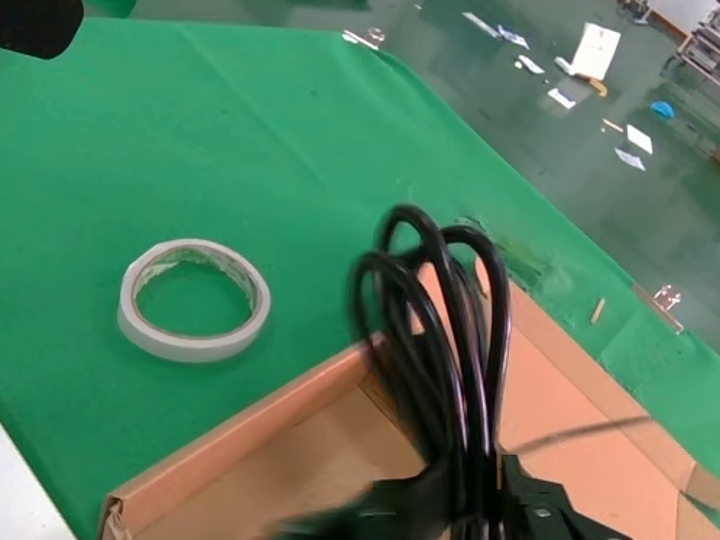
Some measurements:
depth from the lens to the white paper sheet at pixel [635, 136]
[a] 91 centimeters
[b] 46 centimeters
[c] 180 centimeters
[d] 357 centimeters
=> [d]
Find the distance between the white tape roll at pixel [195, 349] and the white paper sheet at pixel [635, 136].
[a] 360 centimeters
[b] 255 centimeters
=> [a]
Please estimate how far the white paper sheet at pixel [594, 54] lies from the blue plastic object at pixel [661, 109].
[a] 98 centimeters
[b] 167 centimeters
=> [a]
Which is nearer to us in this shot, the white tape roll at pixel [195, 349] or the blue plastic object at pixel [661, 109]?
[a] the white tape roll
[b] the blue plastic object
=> [a]
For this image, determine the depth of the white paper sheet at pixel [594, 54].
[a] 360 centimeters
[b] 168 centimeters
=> [a]
